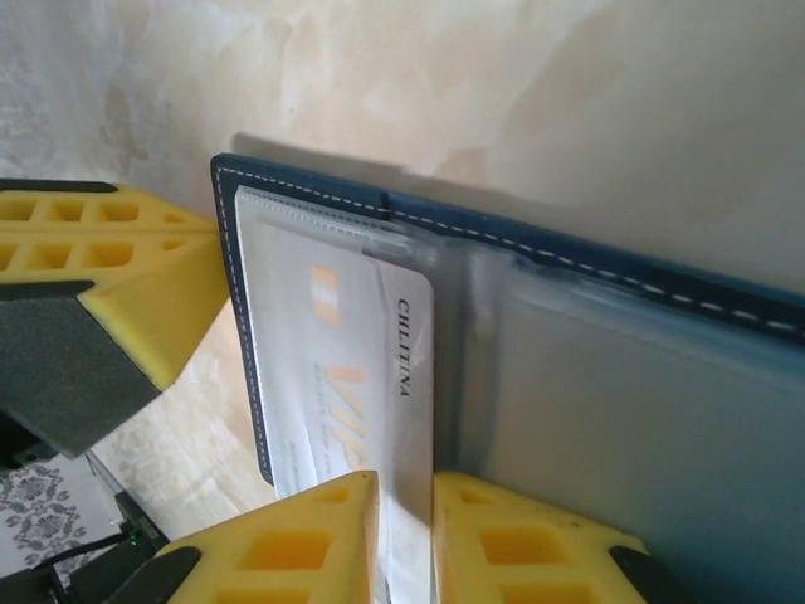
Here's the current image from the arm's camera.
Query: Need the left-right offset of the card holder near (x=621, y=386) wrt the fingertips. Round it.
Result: Right 0.03 m
